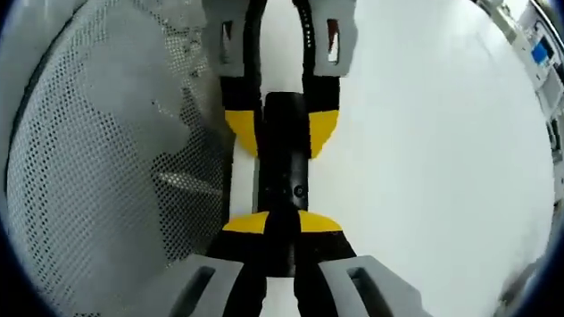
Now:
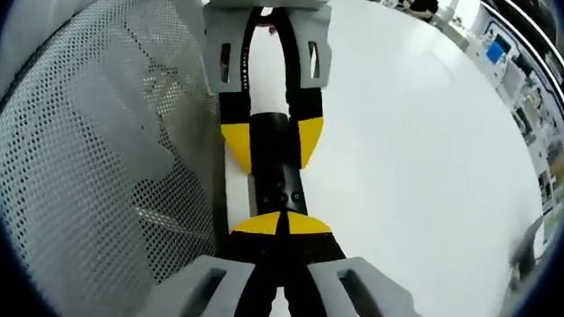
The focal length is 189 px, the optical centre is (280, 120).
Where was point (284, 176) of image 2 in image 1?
[291, 166]
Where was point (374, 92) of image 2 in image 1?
[407, 72]
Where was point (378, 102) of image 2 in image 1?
[411, 84]
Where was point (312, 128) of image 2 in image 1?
[325, 120]
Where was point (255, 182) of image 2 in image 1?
[259, 171]
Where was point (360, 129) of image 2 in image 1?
[385, 117]
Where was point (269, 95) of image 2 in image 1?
[287, 72]
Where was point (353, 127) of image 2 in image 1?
[378, 113]
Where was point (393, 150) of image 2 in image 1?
[418, 145]
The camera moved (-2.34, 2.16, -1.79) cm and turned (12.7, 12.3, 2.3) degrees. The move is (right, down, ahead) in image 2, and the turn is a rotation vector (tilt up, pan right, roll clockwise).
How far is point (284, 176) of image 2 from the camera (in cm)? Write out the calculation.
Match in image 1: (291, 166)
Lens distortion: small
Corrected for the turn = (291, 166) rotated by (-12.7, -12.3, -2.3) degrees = (252, 215)
Parallax in y = 215 - 176 = 39 px
Pixels from centre = 215 - 120 = 95 px
Depth = (focal length · move down - pixels from centre · move ahead) / parallax = (189 · 2.16 - 95 · (-1.79)) / 39 = (408.24 - (-170.05)) / 39 = 578.29 / 39 = 14.8 cm
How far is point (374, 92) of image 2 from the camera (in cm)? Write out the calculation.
Match in image 1: (407, 72)
Lens distortion: too large to triangulate
Depth ≈ 24.3 cm
